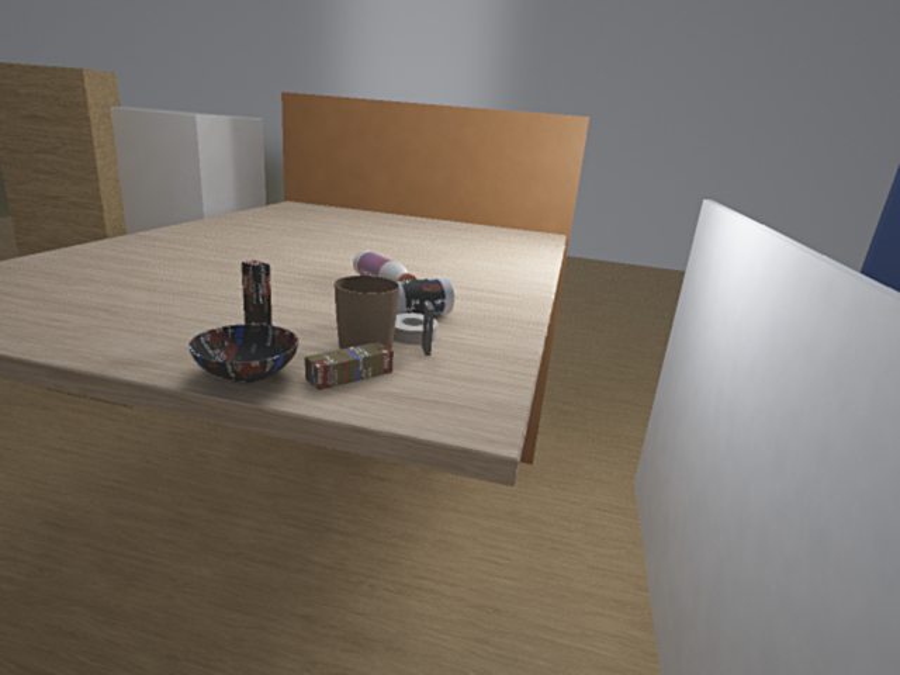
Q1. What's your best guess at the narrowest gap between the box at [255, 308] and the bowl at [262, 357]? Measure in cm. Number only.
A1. 2.9

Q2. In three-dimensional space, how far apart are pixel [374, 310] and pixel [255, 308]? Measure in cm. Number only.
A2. 14.2

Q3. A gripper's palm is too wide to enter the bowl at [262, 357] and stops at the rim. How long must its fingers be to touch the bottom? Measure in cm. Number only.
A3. 3.5

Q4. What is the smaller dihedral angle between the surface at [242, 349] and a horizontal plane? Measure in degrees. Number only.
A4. 42

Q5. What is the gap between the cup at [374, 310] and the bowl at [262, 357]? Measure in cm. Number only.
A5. 6.3

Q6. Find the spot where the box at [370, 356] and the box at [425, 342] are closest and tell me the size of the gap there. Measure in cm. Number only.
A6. 6.0

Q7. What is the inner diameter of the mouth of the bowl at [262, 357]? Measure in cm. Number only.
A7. 10.1

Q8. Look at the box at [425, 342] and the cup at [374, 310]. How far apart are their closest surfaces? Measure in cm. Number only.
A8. 3.1

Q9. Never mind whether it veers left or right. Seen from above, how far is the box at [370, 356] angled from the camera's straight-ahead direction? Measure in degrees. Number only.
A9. 50

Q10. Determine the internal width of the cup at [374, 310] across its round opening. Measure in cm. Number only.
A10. 7.5

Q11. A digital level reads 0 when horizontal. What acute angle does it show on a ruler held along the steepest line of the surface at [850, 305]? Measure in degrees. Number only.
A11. 90

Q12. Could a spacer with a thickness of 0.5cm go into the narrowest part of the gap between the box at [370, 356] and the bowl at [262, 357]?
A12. Yes.

